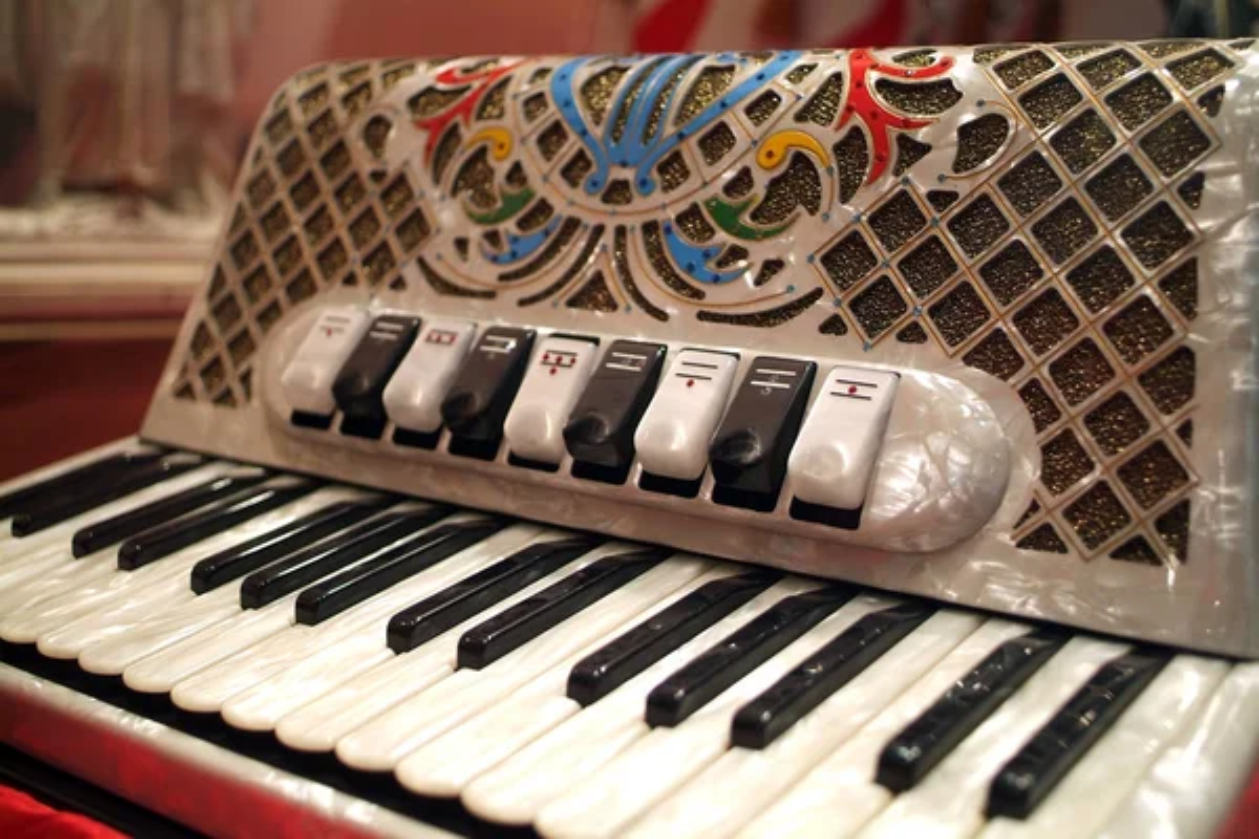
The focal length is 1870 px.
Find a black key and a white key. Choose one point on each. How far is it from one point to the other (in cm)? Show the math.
Black key: at (741, 653), depth ≈ 50.1 cm
White key: at (508, 670), depth ≈ 50.9 cm
Gap in the image plane ≈ 6.3 cm
Depth gap = 50.9 - 50.1 = 0.8 cm
Total distance = √(gap in the image plane² + depth gap²) = √(6.3² + 0.8²) = 6.4 cm
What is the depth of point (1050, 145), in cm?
53.0
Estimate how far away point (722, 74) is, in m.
0.598
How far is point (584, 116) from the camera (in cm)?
61.9
